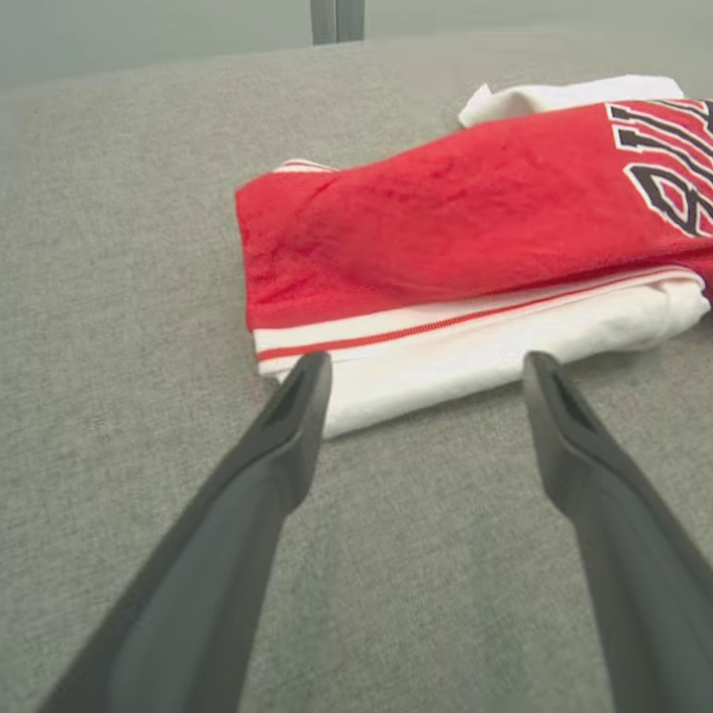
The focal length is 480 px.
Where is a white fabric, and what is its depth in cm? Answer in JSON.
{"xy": [525, 100], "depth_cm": 22.0}
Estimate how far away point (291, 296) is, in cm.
16.7
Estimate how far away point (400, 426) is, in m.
0.167
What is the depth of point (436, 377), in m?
0.159
